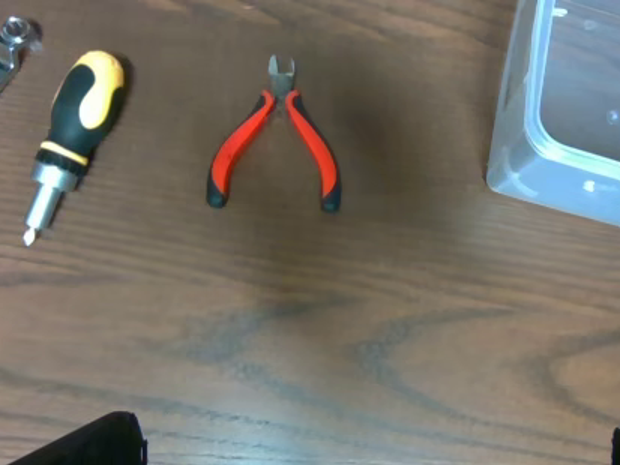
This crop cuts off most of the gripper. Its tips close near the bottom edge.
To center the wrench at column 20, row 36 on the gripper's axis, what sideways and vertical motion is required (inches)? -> Left: 8.7 inches, up: 2.8 inches.
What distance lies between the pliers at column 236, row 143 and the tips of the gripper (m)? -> 0.254 metres.
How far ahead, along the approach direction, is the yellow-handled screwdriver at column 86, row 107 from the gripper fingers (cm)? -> 21.7 centimetres.
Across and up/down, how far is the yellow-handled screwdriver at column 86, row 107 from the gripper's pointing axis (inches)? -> Left: 6.6 inches, up: 1.4 inches.
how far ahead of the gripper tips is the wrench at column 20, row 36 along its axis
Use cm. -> 25.6 centimetres.
